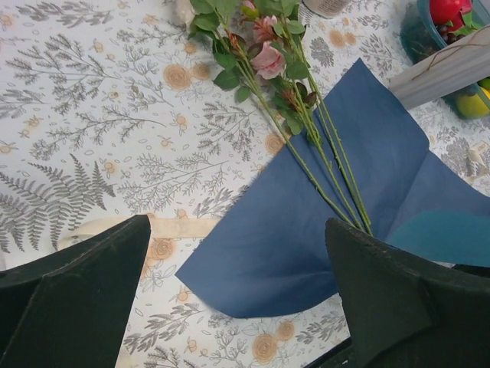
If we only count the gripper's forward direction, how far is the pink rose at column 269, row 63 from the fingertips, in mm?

355

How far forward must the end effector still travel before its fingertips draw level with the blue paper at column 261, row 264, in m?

0.111

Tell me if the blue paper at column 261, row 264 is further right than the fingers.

Yes

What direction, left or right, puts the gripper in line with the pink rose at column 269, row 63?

right

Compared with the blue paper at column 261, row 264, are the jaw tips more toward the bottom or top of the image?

Top

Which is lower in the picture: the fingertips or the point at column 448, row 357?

The point at column 448, row 357

